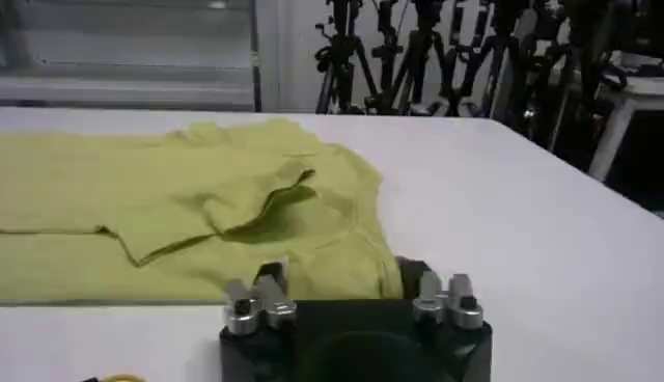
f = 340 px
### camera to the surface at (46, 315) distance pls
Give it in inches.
7.6 in

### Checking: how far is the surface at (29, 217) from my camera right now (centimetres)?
27.2 cm

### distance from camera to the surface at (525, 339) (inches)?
7.6 in

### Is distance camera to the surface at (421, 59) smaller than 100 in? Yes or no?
yes

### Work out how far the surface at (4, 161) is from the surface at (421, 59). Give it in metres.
1.100 m

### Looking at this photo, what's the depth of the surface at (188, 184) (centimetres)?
33.7 cm

